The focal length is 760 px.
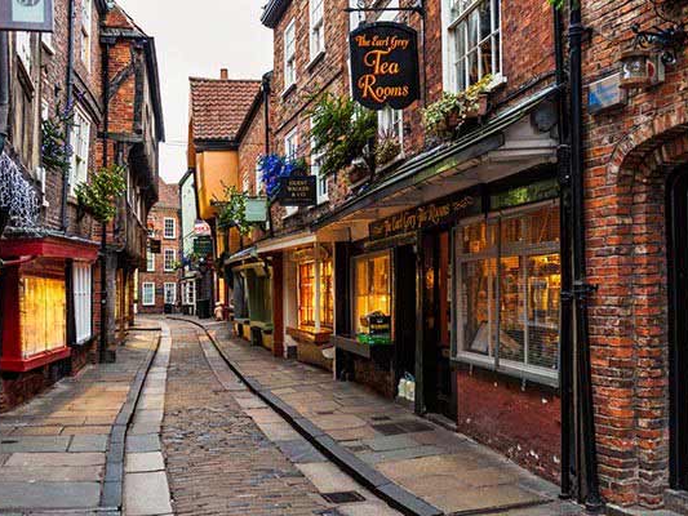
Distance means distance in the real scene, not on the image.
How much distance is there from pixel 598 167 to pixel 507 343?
2361mm

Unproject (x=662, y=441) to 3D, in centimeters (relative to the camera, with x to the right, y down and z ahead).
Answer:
(240, 139, 578)

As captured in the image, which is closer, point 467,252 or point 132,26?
point 467,252

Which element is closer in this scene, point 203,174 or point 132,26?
point 132,26

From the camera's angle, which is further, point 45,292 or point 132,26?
point 132,26

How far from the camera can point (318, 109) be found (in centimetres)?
1252

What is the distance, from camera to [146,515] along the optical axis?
626cm

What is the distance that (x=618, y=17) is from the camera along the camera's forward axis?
582 cm

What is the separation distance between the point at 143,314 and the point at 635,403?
183 ft

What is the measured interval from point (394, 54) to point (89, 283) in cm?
959

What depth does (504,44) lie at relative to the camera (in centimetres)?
778

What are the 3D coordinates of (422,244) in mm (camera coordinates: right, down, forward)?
(1033, -178, 10001)

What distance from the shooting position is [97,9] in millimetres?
18640

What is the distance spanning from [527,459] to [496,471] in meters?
0.31

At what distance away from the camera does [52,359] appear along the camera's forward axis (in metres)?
12.2

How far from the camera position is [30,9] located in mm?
4574

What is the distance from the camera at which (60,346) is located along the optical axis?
1327cm

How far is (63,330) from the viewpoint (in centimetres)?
1369

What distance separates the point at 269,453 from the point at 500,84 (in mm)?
4795

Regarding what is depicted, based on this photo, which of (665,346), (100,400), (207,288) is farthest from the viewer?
(207,288)

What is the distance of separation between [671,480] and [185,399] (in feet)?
29.4

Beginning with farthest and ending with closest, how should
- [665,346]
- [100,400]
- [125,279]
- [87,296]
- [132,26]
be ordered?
1. [125,279]
2. [132,26]
3. [87,296]
4. [100,400]
5. [665,346]

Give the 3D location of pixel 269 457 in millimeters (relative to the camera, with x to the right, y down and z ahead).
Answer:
(-839, 2234, 8492)
